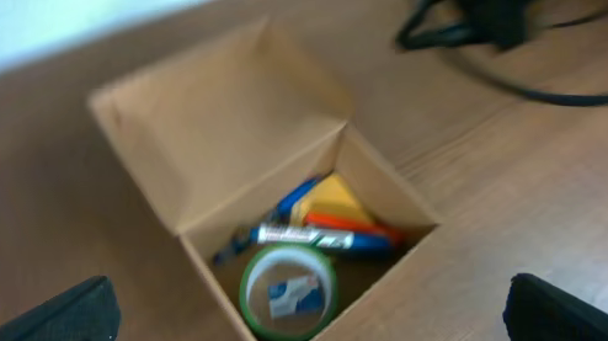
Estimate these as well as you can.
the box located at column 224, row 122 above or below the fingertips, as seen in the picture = above
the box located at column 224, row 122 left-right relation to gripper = left
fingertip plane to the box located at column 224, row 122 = 29 centimeters
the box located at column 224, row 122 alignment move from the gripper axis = left by 9 centimeters and down by 7 centimeters
